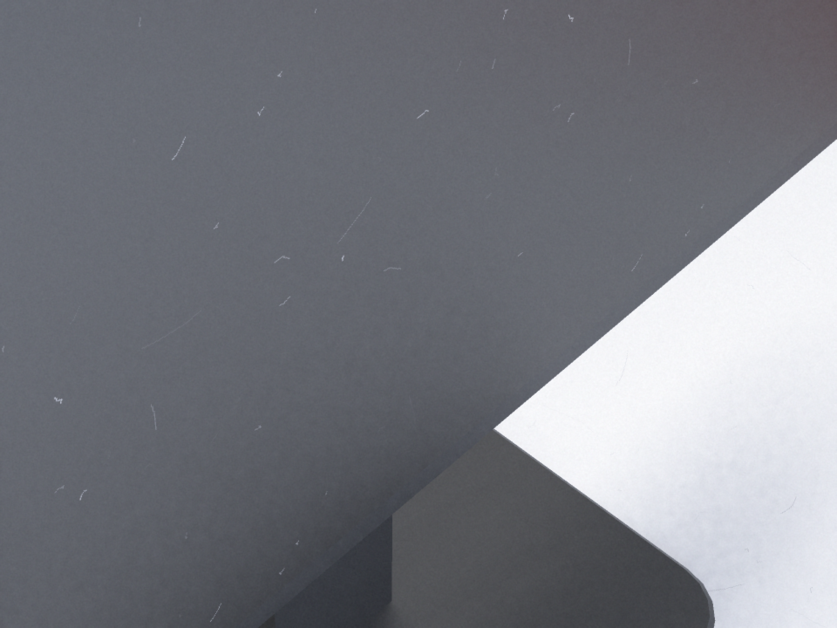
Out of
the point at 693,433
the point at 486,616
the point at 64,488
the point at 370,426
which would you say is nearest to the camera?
the point at 64,488

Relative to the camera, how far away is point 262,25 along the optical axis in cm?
64.2

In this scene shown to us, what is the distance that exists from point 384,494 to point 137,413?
0.16 metres

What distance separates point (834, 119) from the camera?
37.49 inches

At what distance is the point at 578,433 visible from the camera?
973mm

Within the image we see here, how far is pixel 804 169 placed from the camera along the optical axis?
1.06m

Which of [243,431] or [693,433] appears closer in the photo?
[243,431]

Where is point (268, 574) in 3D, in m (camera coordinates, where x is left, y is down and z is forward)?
(0.046, 0.080, 0.804)

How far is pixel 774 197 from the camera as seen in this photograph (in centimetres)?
105.4

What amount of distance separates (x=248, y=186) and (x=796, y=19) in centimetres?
27.3

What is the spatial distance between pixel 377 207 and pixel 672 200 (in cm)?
17.8

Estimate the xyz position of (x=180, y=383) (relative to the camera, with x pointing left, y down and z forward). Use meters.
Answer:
(0.064, 0.019, 0.704)

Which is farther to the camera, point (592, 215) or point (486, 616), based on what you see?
point (486, 616)

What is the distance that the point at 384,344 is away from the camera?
2.561ft

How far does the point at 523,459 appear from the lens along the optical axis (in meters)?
0.95

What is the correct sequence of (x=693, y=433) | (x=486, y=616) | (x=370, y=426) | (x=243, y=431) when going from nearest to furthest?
(x=243, y=431) < (x=370, y=426) < (x=486, y=616) < (x=693, y=433)

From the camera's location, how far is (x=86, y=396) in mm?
672

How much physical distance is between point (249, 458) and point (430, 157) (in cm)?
10.1

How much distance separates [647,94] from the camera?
32.45 inches

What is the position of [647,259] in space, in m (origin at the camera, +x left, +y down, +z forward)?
(-0.078, -0.018, 0.893)

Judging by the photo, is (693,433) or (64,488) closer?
(64,488)

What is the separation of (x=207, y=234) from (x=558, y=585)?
286mm

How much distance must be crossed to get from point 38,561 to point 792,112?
348mm
